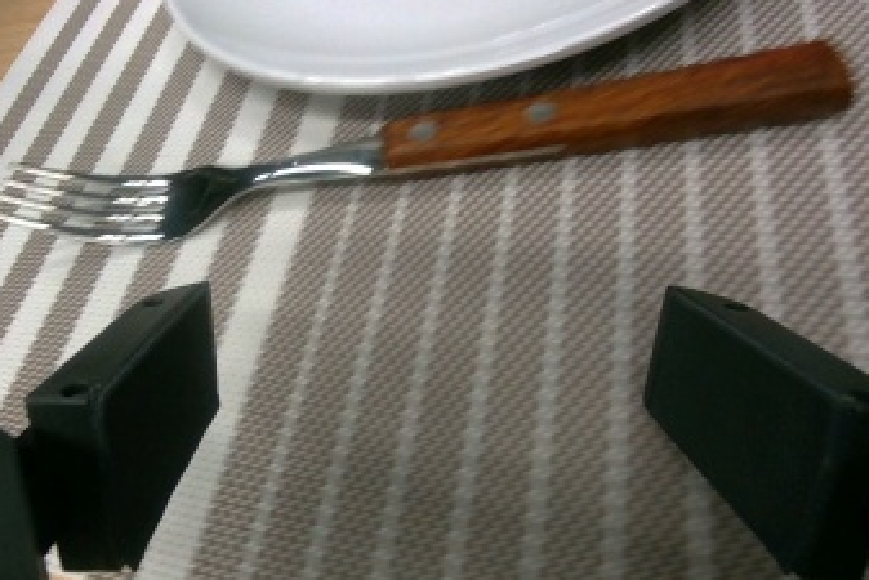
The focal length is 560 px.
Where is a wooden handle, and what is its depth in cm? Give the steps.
Position in the image: (780, 86)
Edges: (610, 82), (622, 146)
Span in pixels = √((622 − 610)² + (146 − 82)²) = 65 px
Physical span ≈ 1.4 cm
Depth = focal length × physical span ÷ span in pixels = 560 × 1.4 ÷ 65 = 12.1 cm
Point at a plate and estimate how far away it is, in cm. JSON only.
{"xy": [318, 37], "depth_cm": 16.3}
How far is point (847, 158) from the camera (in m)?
0.112
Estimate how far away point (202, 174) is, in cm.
15.4
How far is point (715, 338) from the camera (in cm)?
7.6
